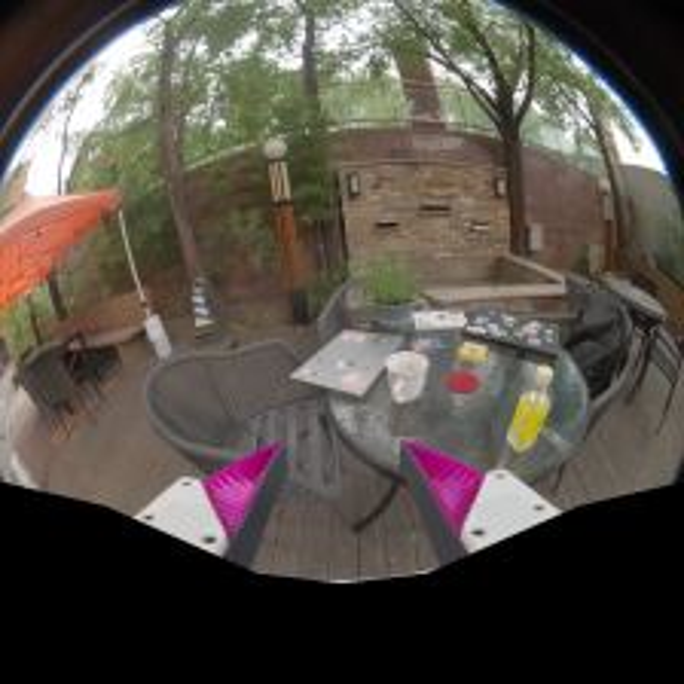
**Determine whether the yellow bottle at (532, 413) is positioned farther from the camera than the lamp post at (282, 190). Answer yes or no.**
no

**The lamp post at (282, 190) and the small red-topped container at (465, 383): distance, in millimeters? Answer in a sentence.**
The estimated distance from the small red-topped container at (465, 383) to the lamp post at (282, 190) is 2567 millimeters.

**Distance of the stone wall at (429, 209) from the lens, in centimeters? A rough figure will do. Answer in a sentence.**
The estimated depth of the stone wall at (429, 209) from the camera is 321 centimeters.

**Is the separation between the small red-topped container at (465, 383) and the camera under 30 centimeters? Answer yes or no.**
no

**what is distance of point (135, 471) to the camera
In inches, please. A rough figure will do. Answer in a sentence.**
Point (135, 471) appears at a camera distance of 46 inches.

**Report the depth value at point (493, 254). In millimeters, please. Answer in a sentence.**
Point (493, 254) appears at a camera distance of 3425 millimeters.

